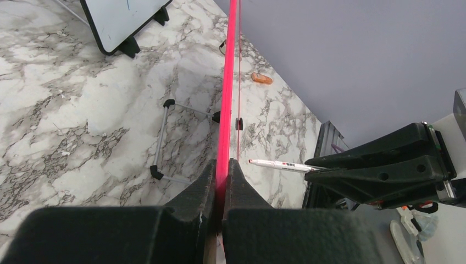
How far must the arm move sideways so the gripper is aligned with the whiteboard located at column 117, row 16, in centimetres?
I'd say 18.4 centimetres left.
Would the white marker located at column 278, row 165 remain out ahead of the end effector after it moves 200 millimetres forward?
No
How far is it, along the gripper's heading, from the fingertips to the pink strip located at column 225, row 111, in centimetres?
The pink strip located at column 225, row 111 is 1.3 centimetres ahead.
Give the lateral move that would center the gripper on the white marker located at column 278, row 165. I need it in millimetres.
My estimate is 58 millimetres right.
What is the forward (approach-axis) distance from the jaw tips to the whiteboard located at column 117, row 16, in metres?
Approximately 0.315 metres.
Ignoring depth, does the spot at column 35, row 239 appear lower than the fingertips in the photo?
Yes.
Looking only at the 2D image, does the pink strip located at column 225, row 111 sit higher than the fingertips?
Yes.
